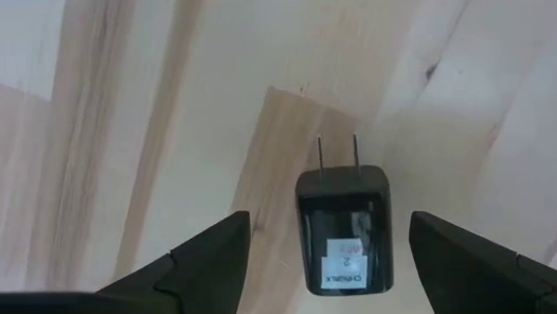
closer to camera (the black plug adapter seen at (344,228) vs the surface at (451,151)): the black plug adapter seen at (344,228)
